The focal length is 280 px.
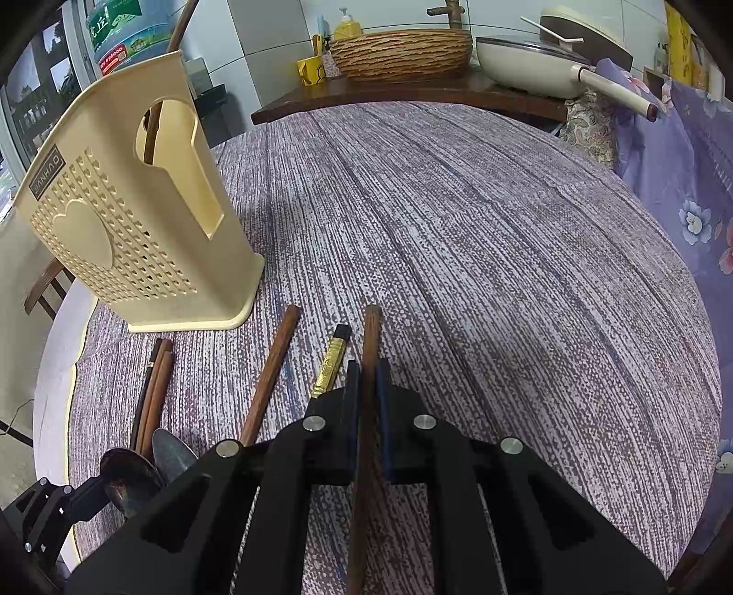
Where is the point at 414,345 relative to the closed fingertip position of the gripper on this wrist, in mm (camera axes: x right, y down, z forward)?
(23, -13, 6)

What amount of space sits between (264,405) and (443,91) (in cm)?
62.2

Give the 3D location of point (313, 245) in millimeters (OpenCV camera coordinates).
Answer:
(-37, -36, 194)

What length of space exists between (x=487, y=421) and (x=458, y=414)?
14 millimetres

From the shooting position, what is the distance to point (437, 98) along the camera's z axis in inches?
18.58

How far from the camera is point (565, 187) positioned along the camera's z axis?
0.194 meters

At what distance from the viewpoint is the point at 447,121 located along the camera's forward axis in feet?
1.025

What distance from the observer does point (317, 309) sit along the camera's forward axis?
159mm

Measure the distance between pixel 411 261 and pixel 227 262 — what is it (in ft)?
0.360

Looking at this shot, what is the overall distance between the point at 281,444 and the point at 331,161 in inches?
10.92

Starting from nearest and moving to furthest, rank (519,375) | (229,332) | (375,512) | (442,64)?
(375,512) → (519,375) → (229,332) → (442,64)

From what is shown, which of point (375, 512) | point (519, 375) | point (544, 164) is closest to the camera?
point (375, 512)

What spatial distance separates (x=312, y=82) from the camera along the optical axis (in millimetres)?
742

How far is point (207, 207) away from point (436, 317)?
0.456 feet

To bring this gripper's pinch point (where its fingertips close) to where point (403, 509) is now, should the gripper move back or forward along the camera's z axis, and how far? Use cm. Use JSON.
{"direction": "back", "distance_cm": 4.0}

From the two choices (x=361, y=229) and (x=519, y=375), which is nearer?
(x=519, y=375)

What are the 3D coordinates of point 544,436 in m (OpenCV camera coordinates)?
(0.079, 0.062, 0.095)

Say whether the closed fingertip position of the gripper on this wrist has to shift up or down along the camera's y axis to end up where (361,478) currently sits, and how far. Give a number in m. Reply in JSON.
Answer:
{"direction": "down", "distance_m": 0.039}

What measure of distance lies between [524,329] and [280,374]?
12.9 centimetres

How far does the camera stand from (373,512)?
0.090m

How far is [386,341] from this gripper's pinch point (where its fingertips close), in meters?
0.020

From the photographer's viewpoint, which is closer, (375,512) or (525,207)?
(375,512)

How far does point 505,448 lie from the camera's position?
0.062 meters

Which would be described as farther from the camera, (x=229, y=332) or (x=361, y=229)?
(x=361, y=229)

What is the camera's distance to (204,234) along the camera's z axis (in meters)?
0.125

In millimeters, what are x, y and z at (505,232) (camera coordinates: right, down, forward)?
(96, -44, 172)

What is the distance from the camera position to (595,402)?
96 millimetres
